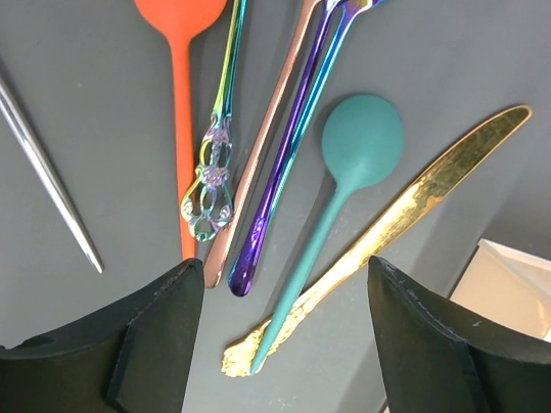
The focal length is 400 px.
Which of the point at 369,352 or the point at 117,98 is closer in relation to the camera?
the point at 117,98

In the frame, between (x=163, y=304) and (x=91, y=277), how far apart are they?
0.476 feet

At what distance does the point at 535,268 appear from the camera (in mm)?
211

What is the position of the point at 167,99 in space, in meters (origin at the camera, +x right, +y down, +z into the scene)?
(-0.052, -0.051, 0.193)

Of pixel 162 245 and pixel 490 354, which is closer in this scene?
pixel 490 354

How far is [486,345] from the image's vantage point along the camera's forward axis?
68 mm

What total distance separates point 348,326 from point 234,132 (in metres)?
0.137

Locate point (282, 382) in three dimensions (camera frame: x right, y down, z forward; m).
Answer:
(0.005, 0.116, 0.259)

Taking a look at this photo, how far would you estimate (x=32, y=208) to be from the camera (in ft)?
0.685

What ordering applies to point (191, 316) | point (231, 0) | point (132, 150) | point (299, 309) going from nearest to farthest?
point (191, 316) → point (231, 0) → point (132, 150) → point (299, 309)

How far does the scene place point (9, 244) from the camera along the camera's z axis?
216 mm

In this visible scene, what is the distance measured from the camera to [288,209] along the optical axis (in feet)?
0.706

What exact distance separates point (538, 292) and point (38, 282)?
0.848ft

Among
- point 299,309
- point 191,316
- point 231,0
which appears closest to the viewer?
point 191,316

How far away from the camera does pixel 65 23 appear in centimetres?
17.9

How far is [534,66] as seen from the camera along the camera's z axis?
194mm

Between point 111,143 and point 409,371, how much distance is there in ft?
0.555

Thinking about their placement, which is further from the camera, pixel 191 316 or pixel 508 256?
pixel 508 256

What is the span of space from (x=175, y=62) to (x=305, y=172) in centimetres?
8.1

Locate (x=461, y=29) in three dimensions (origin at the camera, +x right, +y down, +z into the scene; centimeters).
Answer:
(8.8, -8.4, 18.7)

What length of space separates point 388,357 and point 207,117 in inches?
5.34

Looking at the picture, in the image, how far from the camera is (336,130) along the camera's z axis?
0.628ft

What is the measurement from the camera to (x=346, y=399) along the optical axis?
0.267 meters
